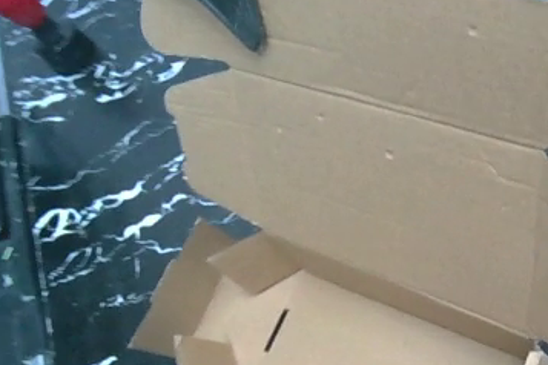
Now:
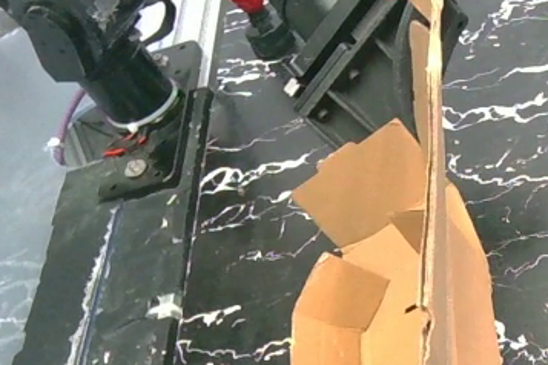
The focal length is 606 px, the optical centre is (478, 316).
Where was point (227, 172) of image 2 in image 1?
[61, 214]
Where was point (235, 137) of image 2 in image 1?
[58, 170]
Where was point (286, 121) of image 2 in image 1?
[110, 145]
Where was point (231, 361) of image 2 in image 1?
out of view
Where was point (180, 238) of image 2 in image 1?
[30, 295]
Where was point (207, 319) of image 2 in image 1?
out of view
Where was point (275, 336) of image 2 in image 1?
out of view
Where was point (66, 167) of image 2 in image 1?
out of view
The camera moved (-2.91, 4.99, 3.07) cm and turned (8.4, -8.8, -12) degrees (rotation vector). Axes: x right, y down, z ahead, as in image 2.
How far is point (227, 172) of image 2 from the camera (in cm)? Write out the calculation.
In image 1: (61, 214)
Lens distortion: too large to triangulate
Depth by eye ≈ 47.9 cm
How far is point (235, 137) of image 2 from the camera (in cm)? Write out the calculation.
In image 1: (58, 170)
Lens distortion: too large to triangulate
Depth by eye ≈ 50.1 cm
